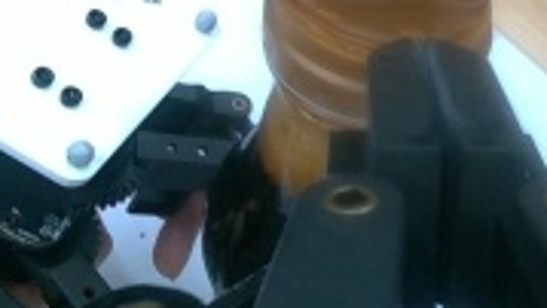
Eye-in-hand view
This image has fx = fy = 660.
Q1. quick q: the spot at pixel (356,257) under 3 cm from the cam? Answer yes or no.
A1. no

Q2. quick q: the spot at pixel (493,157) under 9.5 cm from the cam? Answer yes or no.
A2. yes

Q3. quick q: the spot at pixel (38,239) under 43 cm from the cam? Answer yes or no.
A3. yes

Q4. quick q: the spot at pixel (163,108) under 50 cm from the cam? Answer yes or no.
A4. yes

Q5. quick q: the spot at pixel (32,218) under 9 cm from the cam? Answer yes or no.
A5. no

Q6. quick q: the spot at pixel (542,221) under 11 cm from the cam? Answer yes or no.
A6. yes

